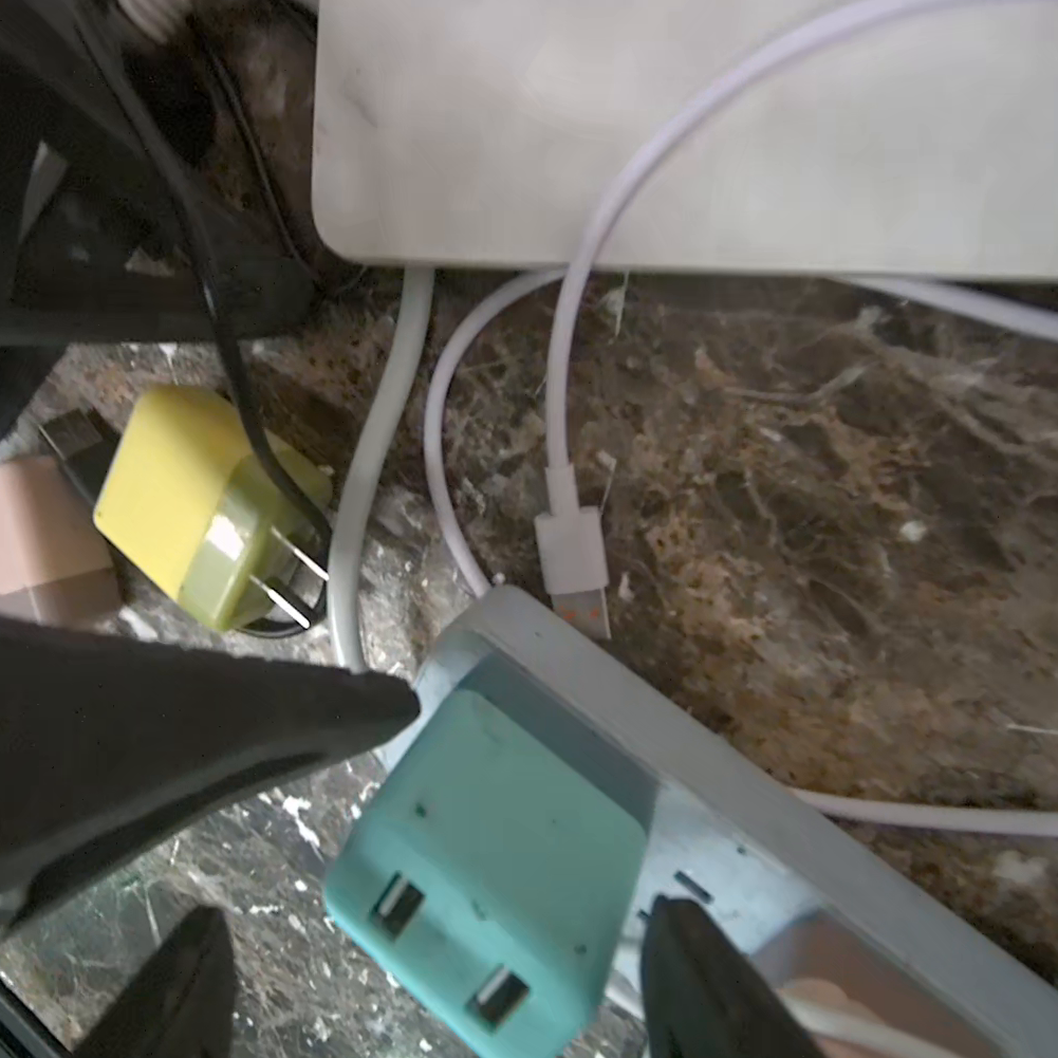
Of the yellow charger seen at (208, 529) and the teal cube charger seen at (490, 859), the shallower in depth is the teal cube charger.
The yellow charger seen at (208, 529) is roughly five centimetres across.
